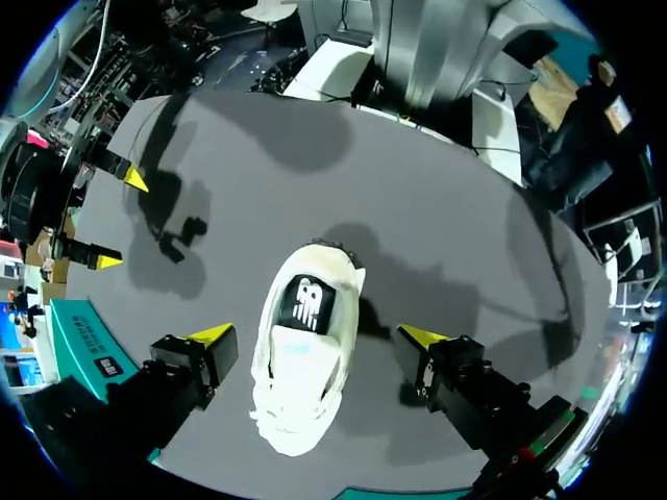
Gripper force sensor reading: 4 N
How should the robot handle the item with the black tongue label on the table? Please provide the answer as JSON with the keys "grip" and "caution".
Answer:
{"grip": "Close the fingers gently on both sides of the item", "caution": "Avoid crushing the soft upper or snagging the laces"}
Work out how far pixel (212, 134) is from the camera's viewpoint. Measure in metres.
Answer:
Around 0.333 m.
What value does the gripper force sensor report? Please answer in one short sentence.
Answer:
The gripper force sensor reports 4 N.
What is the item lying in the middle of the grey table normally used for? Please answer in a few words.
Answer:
Wearing on the foot
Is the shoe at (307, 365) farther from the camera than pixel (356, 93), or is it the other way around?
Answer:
Pixel (356, 93).
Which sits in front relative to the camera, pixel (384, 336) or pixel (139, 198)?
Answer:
Pixel (384, 336).
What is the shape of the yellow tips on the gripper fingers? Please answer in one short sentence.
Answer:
The yellow tips are roughly triangular and taper to a point.
